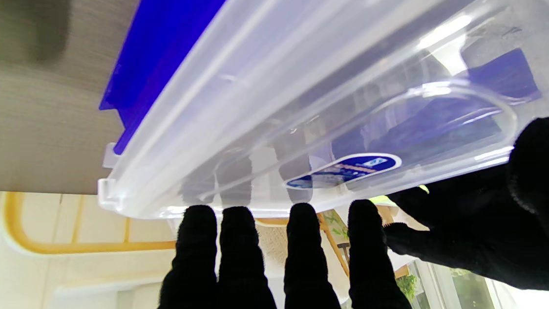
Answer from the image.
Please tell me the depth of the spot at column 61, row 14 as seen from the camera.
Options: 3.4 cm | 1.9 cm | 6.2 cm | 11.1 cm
11.1 cm
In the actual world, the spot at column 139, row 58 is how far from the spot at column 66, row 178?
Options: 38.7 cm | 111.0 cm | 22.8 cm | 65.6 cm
22.8 cm
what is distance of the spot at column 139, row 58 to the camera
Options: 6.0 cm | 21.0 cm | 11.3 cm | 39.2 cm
11.3 cm
